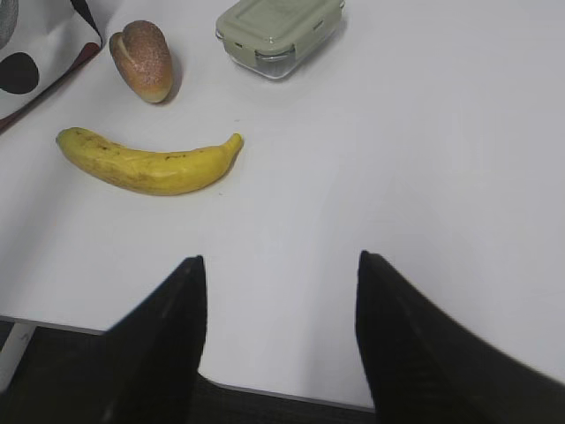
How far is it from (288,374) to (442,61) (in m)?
0.39

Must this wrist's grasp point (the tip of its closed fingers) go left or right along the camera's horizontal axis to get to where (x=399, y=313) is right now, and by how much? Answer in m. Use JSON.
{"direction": "right", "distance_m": 0.024}

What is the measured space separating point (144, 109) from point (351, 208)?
27.0cm

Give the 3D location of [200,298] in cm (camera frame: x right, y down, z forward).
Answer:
(-2.2, 2.6, 11.2)

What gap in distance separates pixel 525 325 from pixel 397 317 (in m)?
0.29

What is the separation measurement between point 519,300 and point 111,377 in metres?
0.34

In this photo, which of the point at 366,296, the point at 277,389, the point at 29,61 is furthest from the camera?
the point at 29,61

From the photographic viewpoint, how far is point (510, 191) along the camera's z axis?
393 mm

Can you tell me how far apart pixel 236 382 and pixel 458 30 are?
1.559 ft

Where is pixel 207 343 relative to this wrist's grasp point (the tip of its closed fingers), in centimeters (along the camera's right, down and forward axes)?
(-5.9, 8.9, 21.7)

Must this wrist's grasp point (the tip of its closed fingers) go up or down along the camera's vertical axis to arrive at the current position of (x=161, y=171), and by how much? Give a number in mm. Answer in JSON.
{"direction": "up", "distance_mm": 47}

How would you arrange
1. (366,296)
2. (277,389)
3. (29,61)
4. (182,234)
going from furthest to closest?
(29,61)
(182,234)
(277,389)
(366,296)

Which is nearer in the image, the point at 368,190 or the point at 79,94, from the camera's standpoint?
the point at 368,190

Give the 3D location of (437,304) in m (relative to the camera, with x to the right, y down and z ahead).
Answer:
(0.119, 0.084, 0.338)

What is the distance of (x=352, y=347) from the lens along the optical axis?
1.068 feet

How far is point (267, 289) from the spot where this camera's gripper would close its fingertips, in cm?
24.4

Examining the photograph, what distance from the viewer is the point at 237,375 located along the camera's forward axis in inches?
12.67

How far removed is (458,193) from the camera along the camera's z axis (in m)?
0.40

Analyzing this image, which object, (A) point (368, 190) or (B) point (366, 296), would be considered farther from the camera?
(A) point (368, 190)

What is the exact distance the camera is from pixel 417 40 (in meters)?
0.53

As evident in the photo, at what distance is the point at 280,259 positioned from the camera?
37.4 cm

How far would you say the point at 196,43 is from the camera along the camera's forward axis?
1.855 feet

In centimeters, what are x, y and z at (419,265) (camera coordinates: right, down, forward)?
(11.2, 5.7, 35.8)

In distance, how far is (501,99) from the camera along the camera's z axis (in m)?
0.46

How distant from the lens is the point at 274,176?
429mm

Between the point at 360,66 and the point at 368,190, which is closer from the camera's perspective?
the point at 368,190

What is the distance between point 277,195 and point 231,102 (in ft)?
0.47
